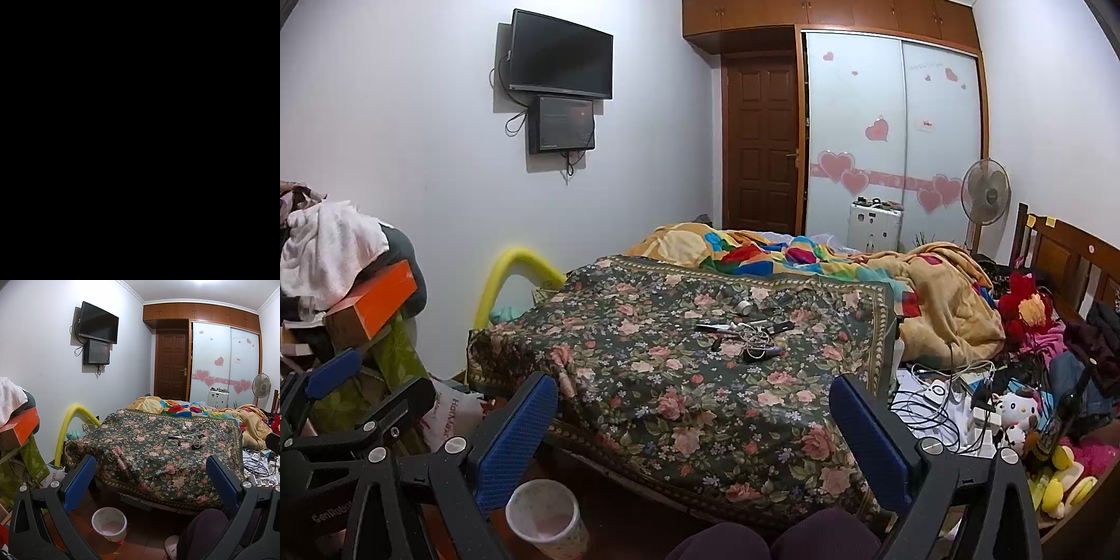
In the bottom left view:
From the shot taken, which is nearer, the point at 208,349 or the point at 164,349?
the point at 208,349

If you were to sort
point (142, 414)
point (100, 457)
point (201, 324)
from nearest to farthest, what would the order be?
point (100, 457)
point (142, 414)
point (201, 324)

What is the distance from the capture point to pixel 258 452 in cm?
65.5

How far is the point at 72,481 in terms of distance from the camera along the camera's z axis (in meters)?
0.081

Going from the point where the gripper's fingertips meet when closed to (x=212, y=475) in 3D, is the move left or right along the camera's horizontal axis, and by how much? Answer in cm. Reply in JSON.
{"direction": "right", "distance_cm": 5.1}

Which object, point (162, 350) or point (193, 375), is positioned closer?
point (193, 375)

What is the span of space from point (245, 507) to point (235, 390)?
107.92 inches

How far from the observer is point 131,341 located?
6.958 feet

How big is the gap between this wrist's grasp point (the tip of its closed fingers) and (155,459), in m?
0.495

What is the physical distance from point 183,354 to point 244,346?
148.2cm

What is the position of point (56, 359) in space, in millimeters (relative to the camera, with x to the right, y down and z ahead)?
(-802, -552, 964)

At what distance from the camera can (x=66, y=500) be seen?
0.067 m

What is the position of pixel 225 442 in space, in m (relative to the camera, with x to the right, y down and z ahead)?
(0.537, 0.143, 0.705)

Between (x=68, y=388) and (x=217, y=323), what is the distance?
8.985 feet

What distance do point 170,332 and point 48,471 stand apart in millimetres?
3497

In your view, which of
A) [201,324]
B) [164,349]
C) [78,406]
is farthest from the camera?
[164,349]

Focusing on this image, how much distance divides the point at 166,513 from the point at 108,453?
591 millimetres

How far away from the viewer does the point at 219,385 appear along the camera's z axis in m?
2.137

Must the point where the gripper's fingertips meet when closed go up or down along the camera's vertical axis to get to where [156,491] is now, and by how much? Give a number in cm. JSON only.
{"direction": "down", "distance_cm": 28.3}

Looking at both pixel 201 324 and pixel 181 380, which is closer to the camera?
pixel 201 324

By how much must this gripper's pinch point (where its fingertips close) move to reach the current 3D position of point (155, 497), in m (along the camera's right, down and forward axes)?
(0.053, 0.312, 0.386)

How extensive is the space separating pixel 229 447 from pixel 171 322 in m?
2.776

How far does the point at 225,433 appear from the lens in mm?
765

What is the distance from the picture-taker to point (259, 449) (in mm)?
681

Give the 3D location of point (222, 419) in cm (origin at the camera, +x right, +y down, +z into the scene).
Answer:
(60.9, 0.0, 84.6)

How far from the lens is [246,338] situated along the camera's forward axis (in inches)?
62.02

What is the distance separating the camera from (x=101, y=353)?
4.660ft
